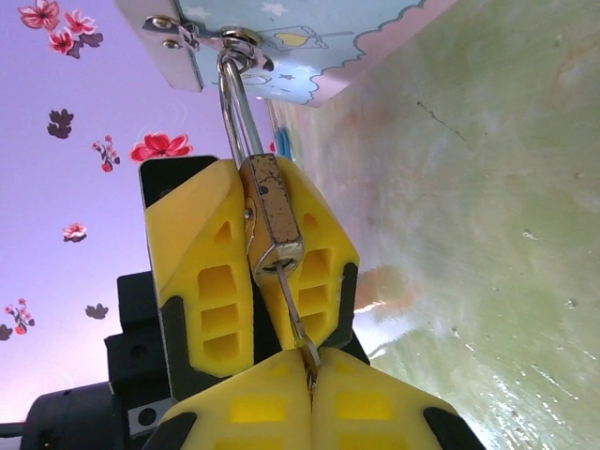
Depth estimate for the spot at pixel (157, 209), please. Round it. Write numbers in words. eleven centimetres
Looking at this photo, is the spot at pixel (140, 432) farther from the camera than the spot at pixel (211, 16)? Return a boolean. true
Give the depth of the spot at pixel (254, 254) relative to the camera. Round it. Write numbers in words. nine centimetres
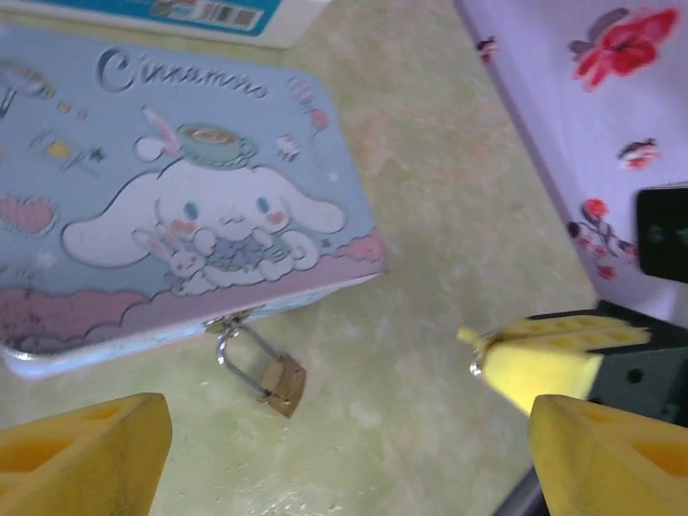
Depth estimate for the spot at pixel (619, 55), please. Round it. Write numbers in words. fifty-four centimetres
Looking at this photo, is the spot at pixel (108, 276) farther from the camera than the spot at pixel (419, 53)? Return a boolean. false
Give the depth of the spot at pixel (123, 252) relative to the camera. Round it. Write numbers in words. sixteen centimetres
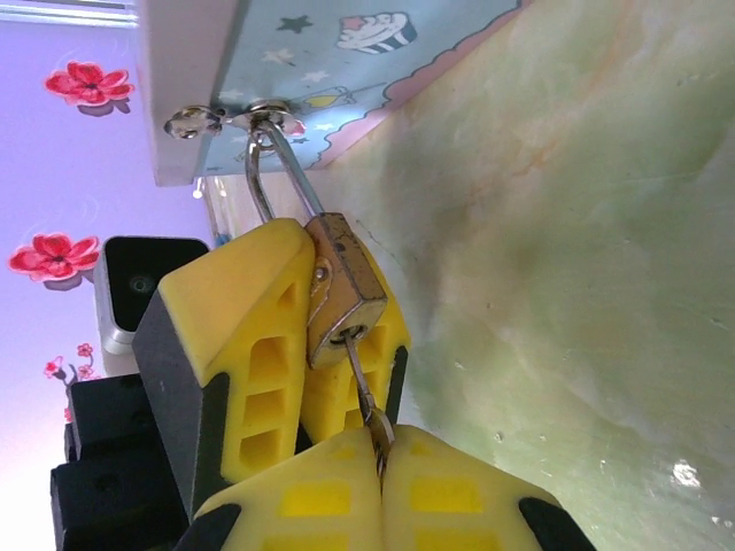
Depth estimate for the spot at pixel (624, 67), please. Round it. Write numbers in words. eight centimetres
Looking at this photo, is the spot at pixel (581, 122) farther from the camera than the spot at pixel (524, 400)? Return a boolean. false
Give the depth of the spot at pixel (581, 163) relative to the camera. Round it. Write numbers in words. nine centimetres
